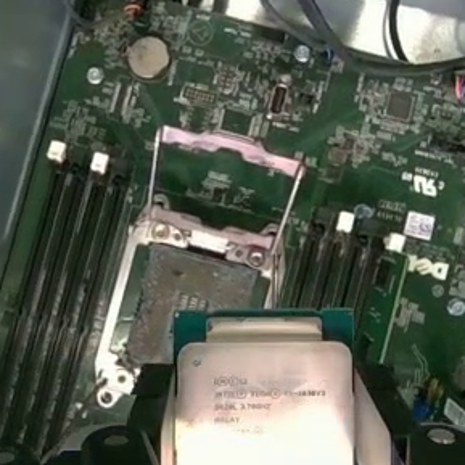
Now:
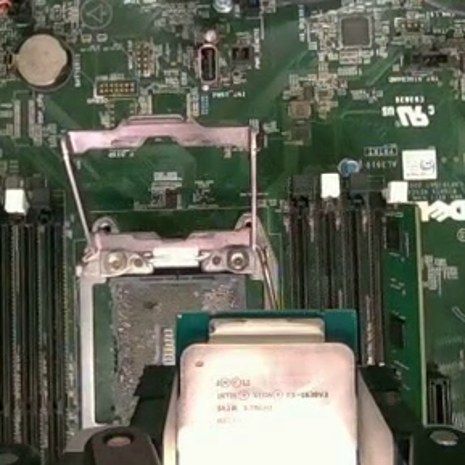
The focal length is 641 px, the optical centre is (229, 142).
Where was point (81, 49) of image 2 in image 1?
[180, 56]
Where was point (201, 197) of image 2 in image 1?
[241, 200]
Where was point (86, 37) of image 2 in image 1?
[186, 49]
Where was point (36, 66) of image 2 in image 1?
[142, 61]
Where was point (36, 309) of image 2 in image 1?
[87, 250]
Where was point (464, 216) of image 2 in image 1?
[442, 276]
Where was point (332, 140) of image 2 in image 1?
[357, 187]
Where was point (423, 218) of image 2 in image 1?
[410, 268]
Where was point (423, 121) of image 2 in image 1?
[432, 192]
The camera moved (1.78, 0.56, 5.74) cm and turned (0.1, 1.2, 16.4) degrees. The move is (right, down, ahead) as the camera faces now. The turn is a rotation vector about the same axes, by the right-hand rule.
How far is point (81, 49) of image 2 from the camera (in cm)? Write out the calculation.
Match in image 1: (180, 56)
Lens distortion: small
Without the rotation = (180, 56) rotated by (-0.1, -1.2, -16.4) degrees = (144, 76)
Disparity in x = 144 - 81 = 63 px
Pixels from centre = 144 - 229 = -85 px
Depth = (focal length × move right - pixels from centre × move ahead) / disparity = (641 × 1.78 - (-85) × 5.74) / 63 = (1140.98 - (-487.9)) / 63 = 1628.88 / 63 = 25.9 cm
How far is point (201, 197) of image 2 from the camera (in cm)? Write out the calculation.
Match in image 1: (241, 200)
Lens distortion: small
Without the rotation = (241, 200) rotated by (-0.1, -1.2, -16.4) degrees = (244, 197)
Disparity in x = 244 - 201 = 43 px
Pixels from centre = 244 - 229 = 15 px
Depth = (focal length × move right - pixels from centre × move ahead) / disparity = (641 × 1.78 - 15 × 5.74) / 43 = (1140.98 - 86.1) / 43 = 1054.88 / 43 = 24.5 cm
